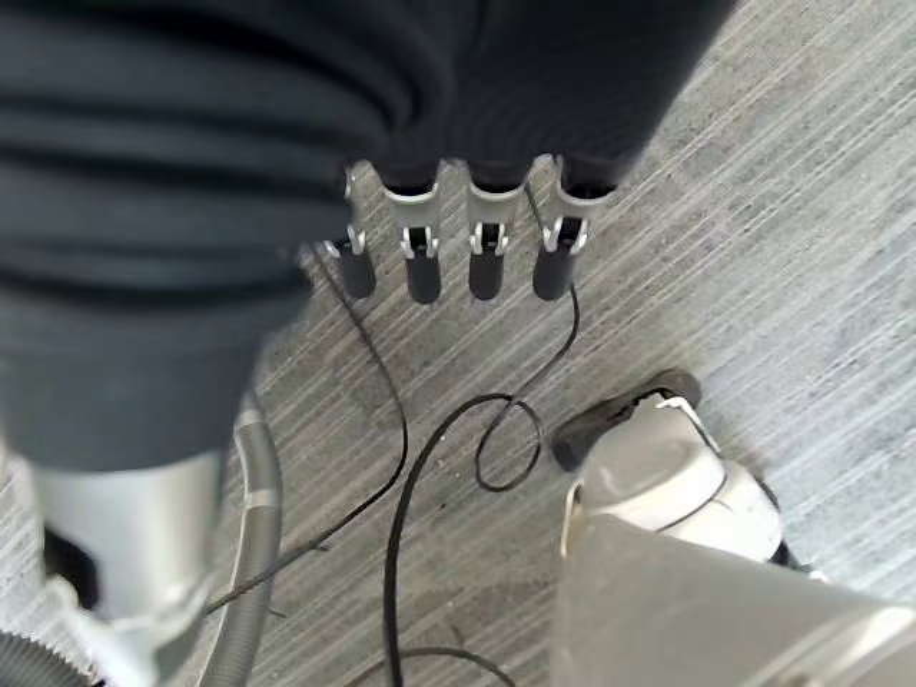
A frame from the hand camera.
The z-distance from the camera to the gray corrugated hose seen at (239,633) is 40.1 cm.
